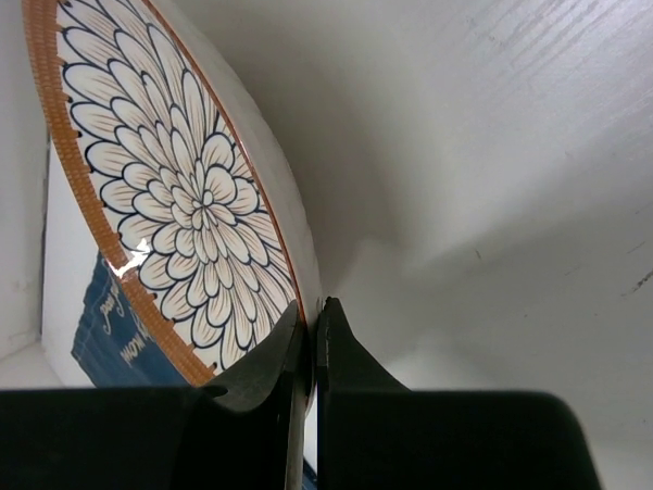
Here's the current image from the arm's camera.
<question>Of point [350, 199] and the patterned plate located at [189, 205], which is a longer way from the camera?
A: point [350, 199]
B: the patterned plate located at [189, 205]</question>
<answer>B</answer>
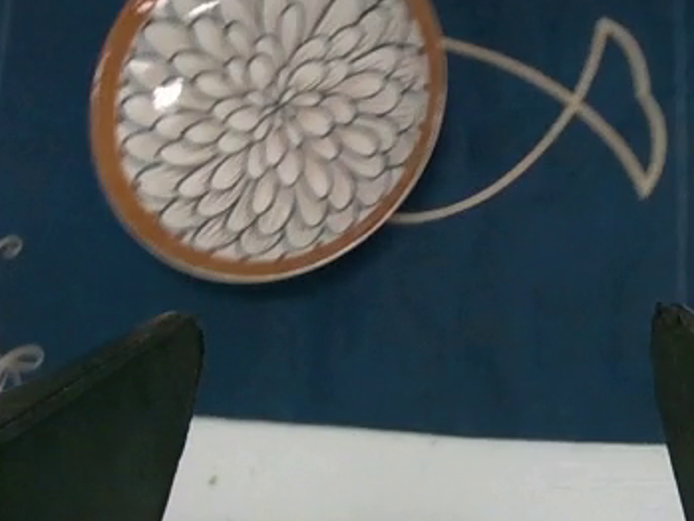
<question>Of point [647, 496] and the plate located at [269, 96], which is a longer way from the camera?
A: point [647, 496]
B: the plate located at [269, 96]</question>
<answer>B</answer>
